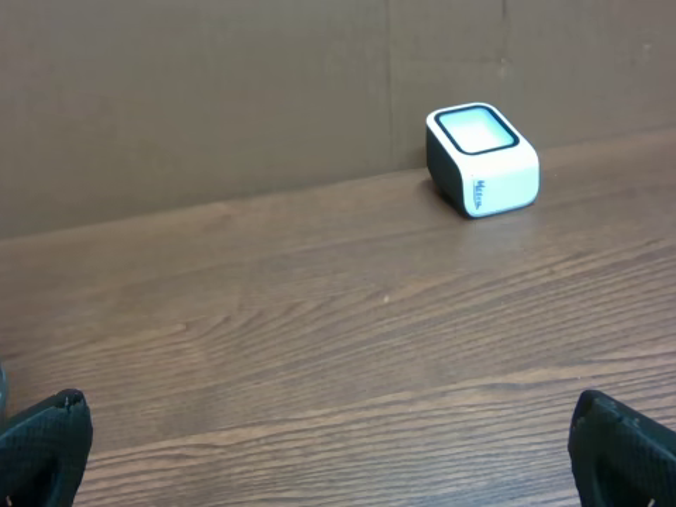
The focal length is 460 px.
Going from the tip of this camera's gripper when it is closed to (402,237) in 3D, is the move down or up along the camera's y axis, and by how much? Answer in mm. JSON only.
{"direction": "up", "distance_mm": 51}

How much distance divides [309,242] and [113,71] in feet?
1.03

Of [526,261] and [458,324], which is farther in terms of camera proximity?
[526,261]

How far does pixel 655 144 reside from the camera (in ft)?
2.03

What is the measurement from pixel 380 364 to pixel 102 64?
476mm

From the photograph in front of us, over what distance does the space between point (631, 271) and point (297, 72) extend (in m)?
0.42

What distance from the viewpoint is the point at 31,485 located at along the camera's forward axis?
0.08 metres

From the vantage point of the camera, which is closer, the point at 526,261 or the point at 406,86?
the point at 526,261

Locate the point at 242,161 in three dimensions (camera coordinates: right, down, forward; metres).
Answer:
(-0.127, -0.123, 0.608)

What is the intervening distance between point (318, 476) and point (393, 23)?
0.50m

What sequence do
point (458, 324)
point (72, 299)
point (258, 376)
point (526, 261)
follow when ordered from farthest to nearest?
point (72, 299), point (526, 261), point (458, 324), point (258, 376)

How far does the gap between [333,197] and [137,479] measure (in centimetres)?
39.5

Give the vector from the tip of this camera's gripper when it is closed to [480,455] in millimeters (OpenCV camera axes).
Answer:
(86, 83, 170)

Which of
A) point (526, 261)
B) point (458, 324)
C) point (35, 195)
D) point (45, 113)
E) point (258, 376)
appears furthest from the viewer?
point (35, 195)

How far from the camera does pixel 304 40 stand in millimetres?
545

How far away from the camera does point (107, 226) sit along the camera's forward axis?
1.949ft

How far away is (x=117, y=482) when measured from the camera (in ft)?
0.89

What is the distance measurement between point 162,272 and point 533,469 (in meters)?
0.38

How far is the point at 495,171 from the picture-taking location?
48.0 centimetres

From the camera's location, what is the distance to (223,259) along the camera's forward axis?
0.48m

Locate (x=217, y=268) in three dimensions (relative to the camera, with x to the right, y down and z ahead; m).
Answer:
(-0.125, 0.015, 0.472)

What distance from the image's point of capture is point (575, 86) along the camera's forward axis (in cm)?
61.7

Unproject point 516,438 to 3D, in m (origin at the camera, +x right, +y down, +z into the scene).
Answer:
(0.105, 0.109, 0.272)

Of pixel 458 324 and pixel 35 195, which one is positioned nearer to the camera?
pixel 458 324

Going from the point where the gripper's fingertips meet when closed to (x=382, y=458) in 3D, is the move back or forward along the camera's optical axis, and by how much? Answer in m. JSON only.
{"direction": "forward", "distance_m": 0.174}

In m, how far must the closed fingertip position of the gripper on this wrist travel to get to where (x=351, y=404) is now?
0.22

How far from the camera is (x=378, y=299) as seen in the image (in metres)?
0.40
